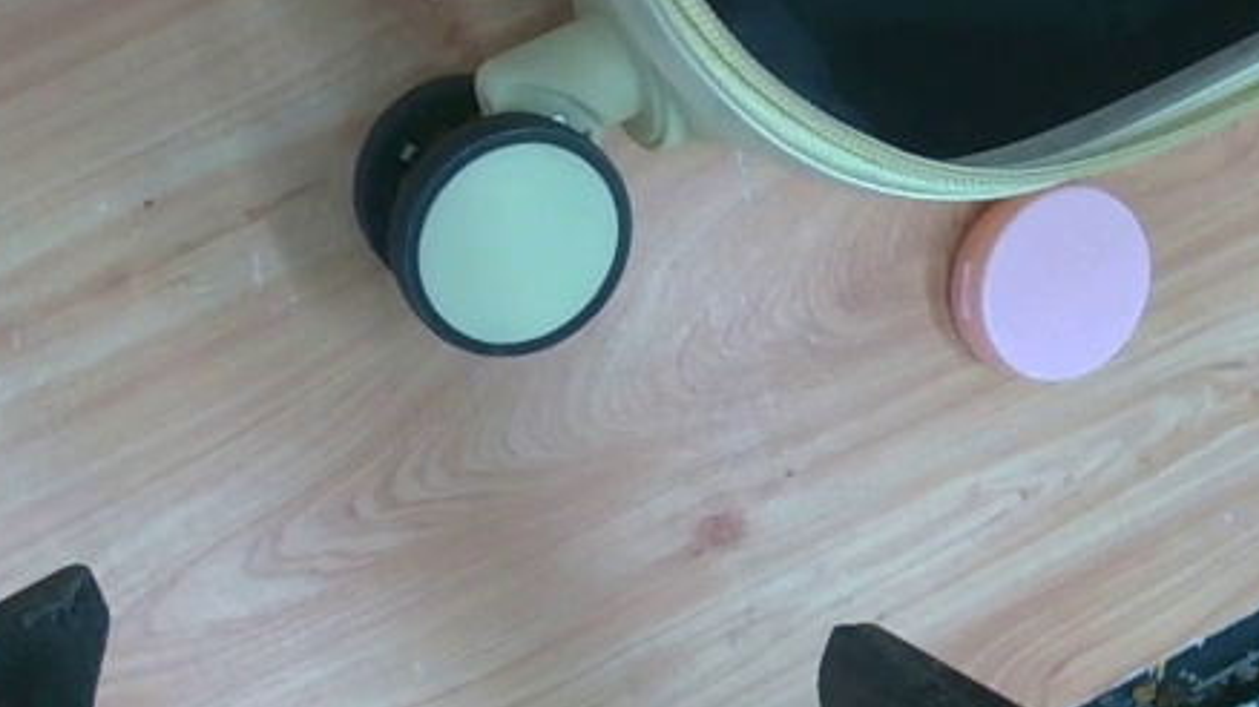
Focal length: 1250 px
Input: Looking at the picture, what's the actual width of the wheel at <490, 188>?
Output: Approximately 6.9 centimetres.
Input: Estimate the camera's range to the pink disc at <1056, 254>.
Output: Roughly 34.4 centimetres.
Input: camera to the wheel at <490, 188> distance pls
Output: That's 26.4 centimetres.
